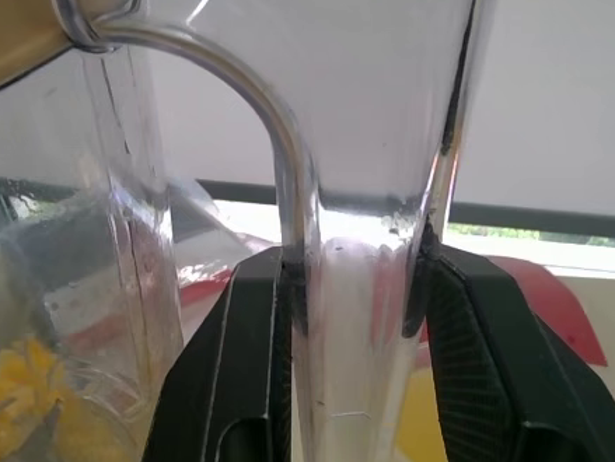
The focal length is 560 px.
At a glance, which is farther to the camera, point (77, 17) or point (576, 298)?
point (576, 298)

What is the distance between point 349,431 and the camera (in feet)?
0.374

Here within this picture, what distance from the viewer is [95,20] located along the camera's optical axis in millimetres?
69

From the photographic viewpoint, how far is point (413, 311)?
9.7 cm

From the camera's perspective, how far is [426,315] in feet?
0.309

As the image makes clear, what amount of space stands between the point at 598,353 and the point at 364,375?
1.319 ft

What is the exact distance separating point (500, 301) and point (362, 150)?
28mm

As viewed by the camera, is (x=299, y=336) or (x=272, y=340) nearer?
(x=272, y=340)

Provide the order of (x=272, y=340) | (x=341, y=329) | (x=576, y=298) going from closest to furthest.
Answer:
1. (x=272, y=340)
2. (x=341, y=329)
3. (x=576, y=298)

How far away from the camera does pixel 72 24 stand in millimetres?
71

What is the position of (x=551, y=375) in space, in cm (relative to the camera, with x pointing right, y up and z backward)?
(2.7, -1.6, -6.5)

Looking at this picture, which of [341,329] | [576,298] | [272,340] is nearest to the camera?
[272,340]

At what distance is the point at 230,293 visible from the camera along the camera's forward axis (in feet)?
0.248

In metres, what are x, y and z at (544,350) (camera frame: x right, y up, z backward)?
(0.028, -0.014, -0.068)

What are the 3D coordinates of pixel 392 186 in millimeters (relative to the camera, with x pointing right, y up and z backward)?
(13, 7, -84)

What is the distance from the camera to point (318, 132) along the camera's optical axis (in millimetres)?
77

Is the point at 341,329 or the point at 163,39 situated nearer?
the point at 163,39

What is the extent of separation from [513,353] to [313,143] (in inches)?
1.45

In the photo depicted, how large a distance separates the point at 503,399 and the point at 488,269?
0.077ft

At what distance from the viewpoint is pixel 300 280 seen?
0.295ft

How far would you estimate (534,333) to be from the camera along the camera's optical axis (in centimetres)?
7.0

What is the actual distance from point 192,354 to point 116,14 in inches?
1.73
